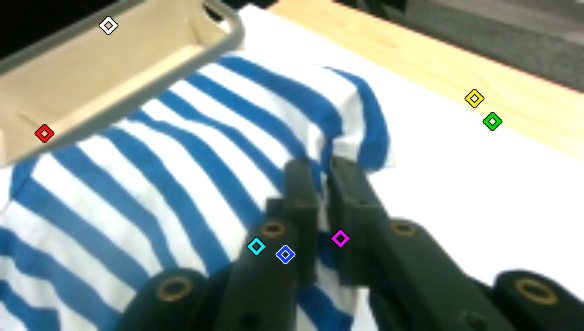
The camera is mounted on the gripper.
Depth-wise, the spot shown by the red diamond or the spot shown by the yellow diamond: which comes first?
The spot shown by the yellow diamond.
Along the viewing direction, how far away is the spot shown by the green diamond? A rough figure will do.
0.28 m.
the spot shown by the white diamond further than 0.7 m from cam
No.
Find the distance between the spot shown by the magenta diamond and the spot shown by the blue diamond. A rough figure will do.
0.02 m.
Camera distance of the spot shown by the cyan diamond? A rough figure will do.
0.06 m.
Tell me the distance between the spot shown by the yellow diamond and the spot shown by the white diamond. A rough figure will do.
0.43 m.
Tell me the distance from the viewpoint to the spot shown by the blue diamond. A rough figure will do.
0.06 m.
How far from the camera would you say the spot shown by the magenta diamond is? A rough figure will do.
0.08 m.
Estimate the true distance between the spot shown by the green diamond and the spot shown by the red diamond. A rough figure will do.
0.50 m.
